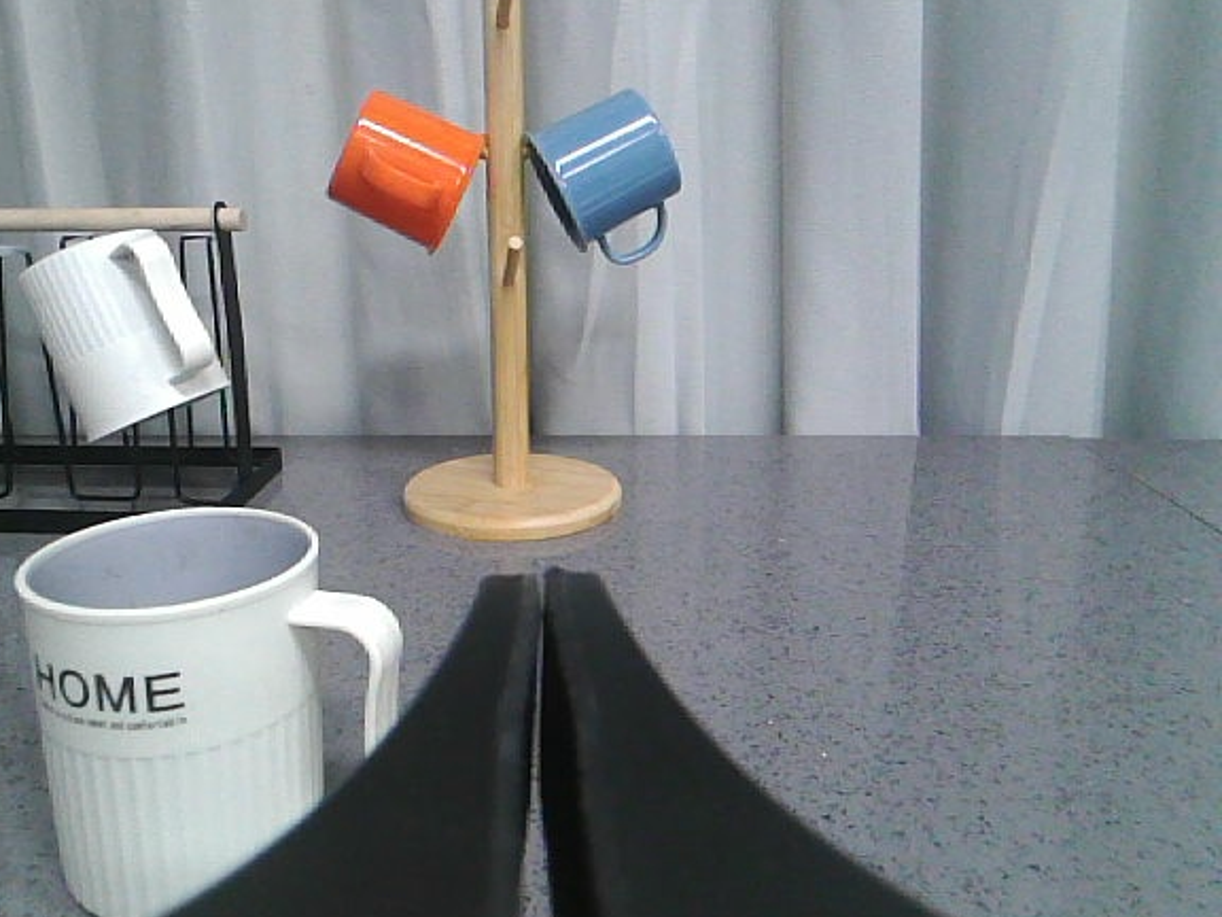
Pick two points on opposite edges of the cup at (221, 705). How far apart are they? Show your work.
Real size ≈ 9.6 cm
Opposite edges: (43, 735), (399, 677)
Size in pixels = sqrt((399 - 43)^2 + (735 - 677)^2) = 361 px
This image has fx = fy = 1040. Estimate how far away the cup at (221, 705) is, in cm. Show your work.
Distance from the camera = focal length * real size / size in pixels = 1040 * 9.6 / 361 = 27.7 cm
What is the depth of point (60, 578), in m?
0.31
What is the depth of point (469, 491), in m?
0.64
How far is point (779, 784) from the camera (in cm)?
36.0
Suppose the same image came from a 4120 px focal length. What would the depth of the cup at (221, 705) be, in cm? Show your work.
Distance from the camera = focal length * real size / size in pixels = 4120 * 9.6 / 361 = 109.6 cm
